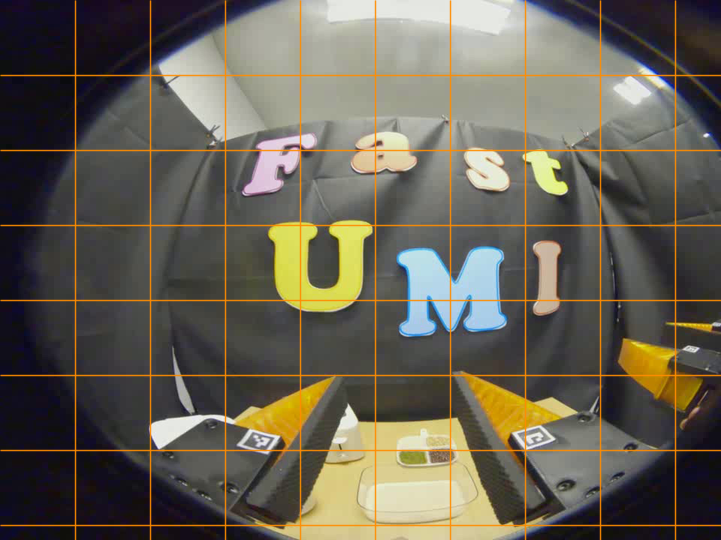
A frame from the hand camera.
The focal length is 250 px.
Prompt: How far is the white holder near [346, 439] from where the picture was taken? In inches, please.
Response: 17.5 inches

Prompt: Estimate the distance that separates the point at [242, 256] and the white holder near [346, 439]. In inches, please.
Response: 29.3 inches

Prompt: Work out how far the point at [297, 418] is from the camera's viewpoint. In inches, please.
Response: 3.6 inches

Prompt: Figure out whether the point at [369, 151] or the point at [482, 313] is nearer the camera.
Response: The point at [482, 313]

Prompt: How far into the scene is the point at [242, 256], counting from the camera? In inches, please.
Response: 31.9 inches

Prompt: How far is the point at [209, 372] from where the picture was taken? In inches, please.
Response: 30.2 inches

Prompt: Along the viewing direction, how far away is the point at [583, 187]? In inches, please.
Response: 22.6 inches

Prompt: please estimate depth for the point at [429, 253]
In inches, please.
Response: 30.0 inches

